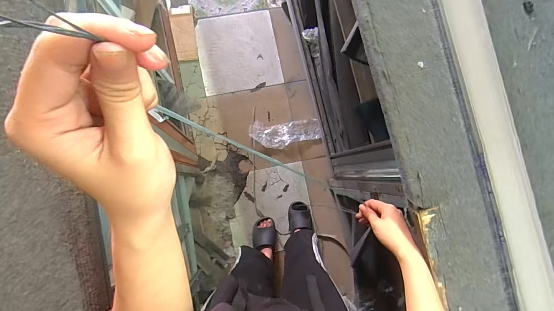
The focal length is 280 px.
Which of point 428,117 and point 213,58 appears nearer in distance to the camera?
point 428,117

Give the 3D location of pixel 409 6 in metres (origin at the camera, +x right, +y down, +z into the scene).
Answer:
(0.236, -0.266, 0.489)

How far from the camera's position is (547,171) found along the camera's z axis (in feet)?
1.584

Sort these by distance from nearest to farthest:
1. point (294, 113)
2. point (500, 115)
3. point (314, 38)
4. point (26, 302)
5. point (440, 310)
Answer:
1. point (26, 302)
2. point (440, 310)
3. point (500, 115)
4. point (314, 38)
5. point (294, 113)

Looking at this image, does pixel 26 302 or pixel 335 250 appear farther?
pixel 335 250

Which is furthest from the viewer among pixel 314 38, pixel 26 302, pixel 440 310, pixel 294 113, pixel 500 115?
pixel 294 113

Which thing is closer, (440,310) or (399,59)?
(440,310)

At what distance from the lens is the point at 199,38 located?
151.3 centimetres

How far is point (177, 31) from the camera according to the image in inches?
58.64

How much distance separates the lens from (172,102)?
3.432ft

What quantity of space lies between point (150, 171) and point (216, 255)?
3.891 feet

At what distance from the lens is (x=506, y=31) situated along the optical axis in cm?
50.6

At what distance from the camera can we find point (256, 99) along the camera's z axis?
1493 mm

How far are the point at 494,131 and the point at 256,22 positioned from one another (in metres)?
1.390

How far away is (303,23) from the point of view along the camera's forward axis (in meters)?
1.402

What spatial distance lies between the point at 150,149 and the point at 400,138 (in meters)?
0.423

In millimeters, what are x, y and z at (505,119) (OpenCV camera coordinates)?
(379, -59, 456)

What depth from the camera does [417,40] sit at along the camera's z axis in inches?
19.08

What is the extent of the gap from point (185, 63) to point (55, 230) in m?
1.330

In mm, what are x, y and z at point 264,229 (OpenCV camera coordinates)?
(-63, 368, 1395)

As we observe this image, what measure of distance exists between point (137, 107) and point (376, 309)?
1183mm

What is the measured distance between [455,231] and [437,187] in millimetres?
77

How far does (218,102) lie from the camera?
148.8 cm
